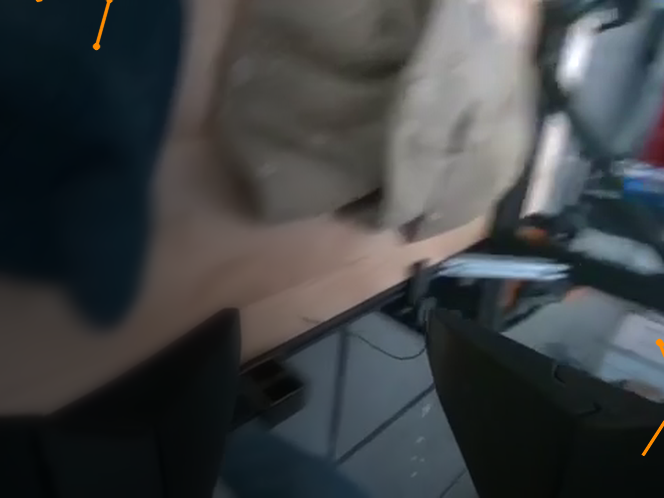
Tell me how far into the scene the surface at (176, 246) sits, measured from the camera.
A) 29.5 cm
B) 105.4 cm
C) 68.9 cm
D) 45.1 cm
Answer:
A)
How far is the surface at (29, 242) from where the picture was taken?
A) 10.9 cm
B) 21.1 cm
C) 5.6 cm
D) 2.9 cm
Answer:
B)
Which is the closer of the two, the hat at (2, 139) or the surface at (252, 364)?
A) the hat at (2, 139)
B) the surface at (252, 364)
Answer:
A)
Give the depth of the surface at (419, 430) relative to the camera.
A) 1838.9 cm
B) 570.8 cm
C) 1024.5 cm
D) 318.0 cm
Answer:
D)
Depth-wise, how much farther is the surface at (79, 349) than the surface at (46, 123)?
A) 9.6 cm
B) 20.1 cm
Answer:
A)
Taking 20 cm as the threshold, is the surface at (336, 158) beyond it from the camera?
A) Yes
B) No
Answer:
A)
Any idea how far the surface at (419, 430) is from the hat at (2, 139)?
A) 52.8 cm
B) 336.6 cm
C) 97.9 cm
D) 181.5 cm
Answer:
B)
